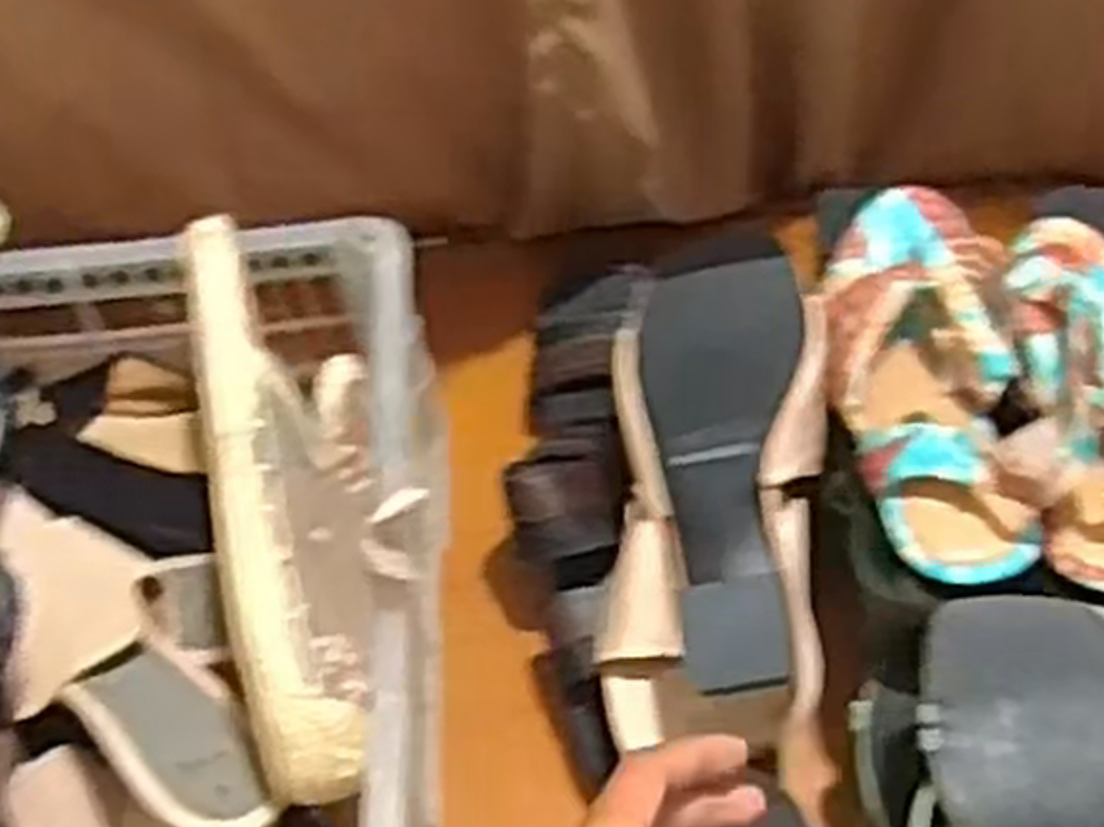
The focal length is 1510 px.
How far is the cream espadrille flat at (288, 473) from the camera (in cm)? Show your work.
Endpoints: (225, 214), (296, 806)
True size ≈ 24.6 cm
Apparent size = √((296 - 225)² + (806 - 214)²) = 596 px
Depth = focal length × true size / apparent size = 1510 × 24.6 / 596 = 62.3 cm
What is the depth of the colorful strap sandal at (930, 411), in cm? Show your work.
Endpoints: (902, 187), (953, 587)
True size ≈ 17.4 cm
Apparent size = √((953 - 902)² + (587 - 187)²) = 403 px
Depth = focal length × true size / apparent size = 1510 × 17.4 / 403 = 65.2 cm
